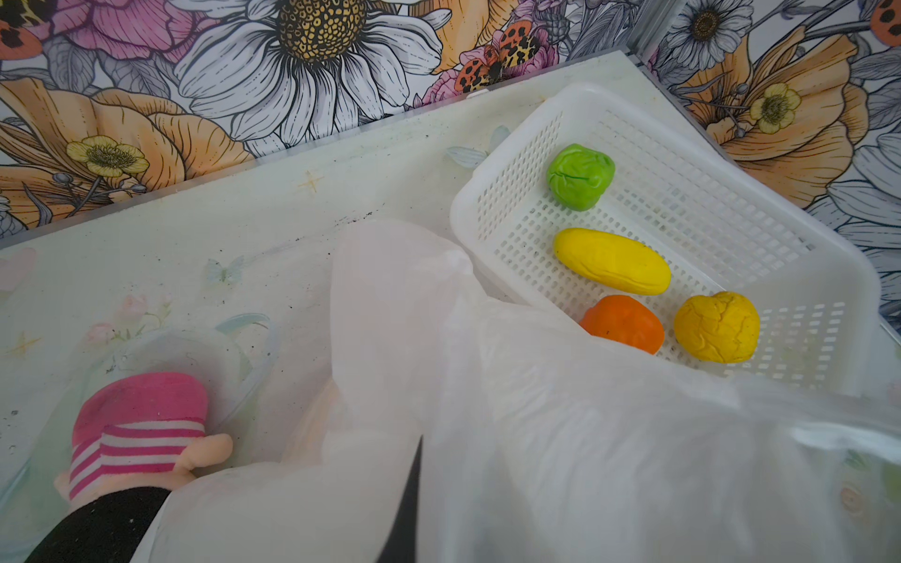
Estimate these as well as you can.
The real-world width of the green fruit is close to 70 mm.
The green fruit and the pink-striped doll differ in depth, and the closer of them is the pink-striped doll.
